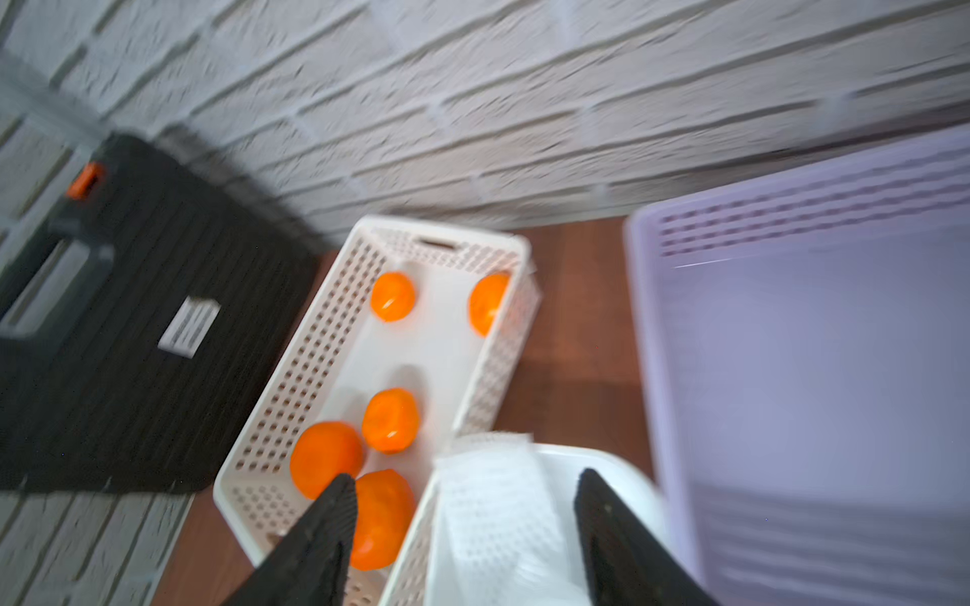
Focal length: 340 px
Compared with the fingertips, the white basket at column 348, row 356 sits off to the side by 16.4 cm to the left.
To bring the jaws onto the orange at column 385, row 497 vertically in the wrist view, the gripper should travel 18.4 cm down.
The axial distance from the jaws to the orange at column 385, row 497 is 12.6 cm.
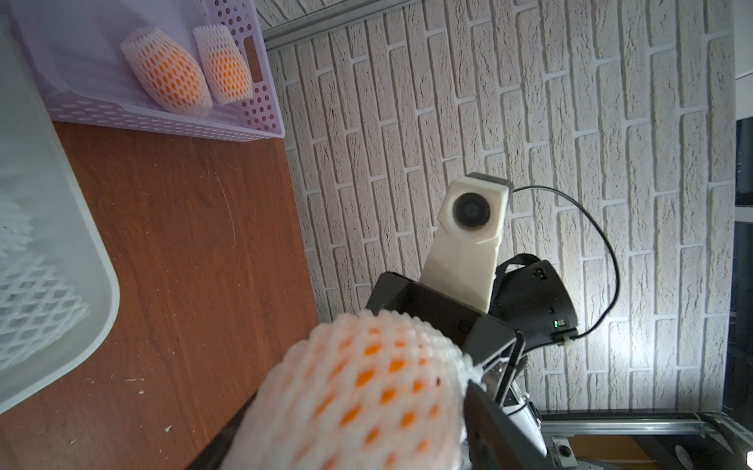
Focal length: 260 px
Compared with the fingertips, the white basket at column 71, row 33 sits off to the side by 29.1 cm to the left.
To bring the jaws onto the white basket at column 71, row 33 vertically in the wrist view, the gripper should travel 14.3 cm up.
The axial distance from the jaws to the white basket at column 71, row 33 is 25.5 cm.
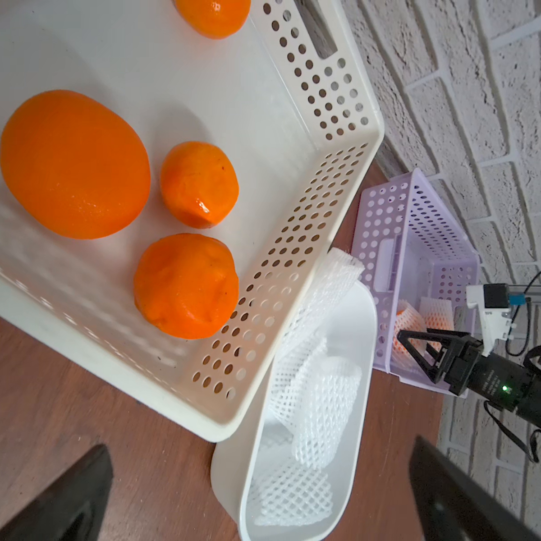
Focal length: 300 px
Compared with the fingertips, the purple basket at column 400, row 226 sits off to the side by 17.4 cm to the right.
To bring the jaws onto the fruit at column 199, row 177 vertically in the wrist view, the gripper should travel 5.0 cm up.
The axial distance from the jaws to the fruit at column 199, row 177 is 16.6 cm.
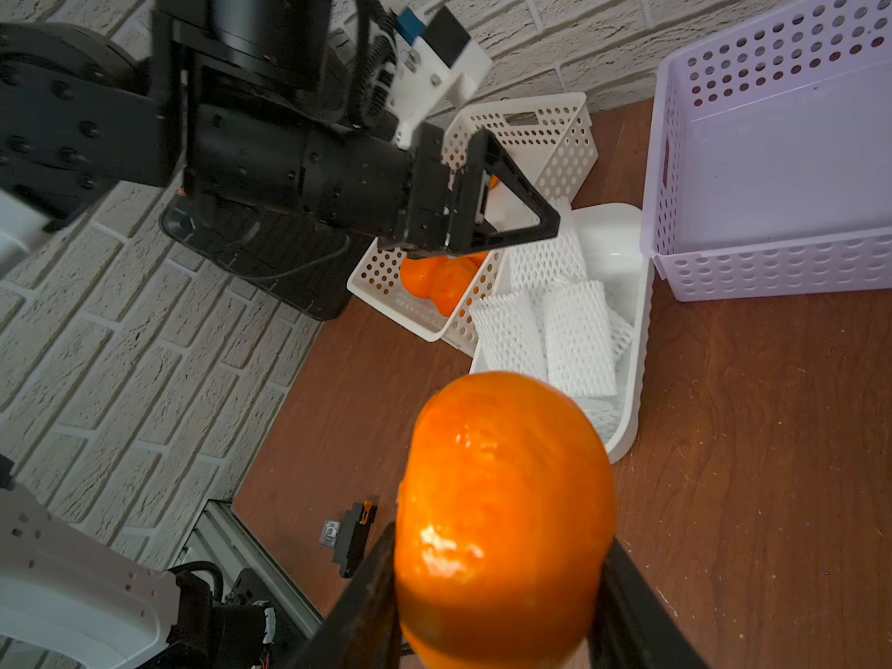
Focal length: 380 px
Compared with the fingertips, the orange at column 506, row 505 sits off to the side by 0.1 cm to the right.
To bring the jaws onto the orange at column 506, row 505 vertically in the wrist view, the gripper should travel 3.2 cm up.
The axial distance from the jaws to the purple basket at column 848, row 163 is 29.3 cm.
